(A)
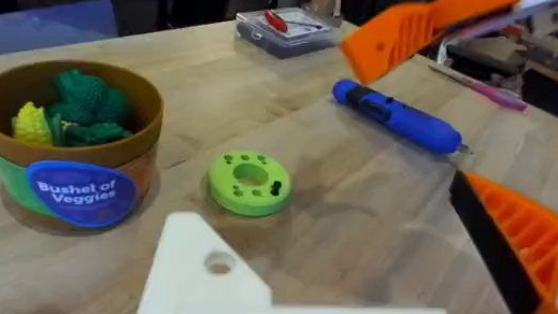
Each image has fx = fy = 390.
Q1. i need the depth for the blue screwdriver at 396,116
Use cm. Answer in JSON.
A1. {"estimate_cm": 58.7}

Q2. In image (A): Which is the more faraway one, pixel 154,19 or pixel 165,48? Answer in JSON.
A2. {"estimate": "pixel 154,19"}

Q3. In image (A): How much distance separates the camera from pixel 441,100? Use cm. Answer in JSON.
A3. {"estimate_cm": 76.1}

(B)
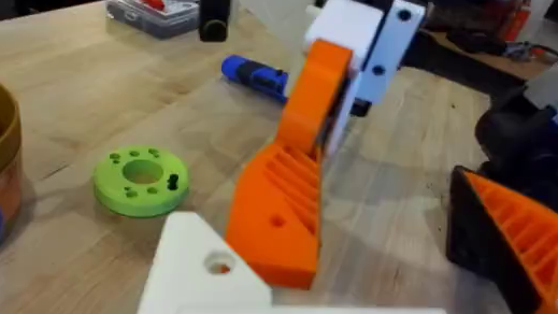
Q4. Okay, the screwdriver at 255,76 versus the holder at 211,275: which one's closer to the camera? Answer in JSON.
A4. {"estimate": "holder"}

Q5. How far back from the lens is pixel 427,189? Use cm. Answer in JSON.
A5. {"estimate_cm": 52.1}

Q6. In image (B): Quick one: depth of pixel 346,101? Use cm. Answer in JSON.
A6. {"estimate_cm": 21.5}

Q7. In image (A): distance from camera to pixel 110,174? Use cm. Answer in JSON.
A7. {"estimate_cm": 29.4}

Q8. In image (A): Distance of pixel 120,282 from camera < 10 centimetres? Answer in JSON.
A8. {"estimate": false}

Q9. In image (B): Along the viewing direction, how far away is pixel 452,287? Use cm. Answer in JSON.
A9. {"estimate_cm": 38.9}

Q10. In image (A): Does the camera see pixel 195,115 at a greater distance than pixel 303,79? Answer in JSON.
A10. {"estimate": false}

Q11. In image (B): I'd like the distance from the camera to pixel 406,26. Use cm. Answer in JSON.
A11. {"estimate_cm": 24.0}

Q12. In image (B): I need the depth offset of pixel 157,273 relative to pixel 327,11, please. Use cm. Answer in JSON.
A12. {"estimate_cm": -11.4}

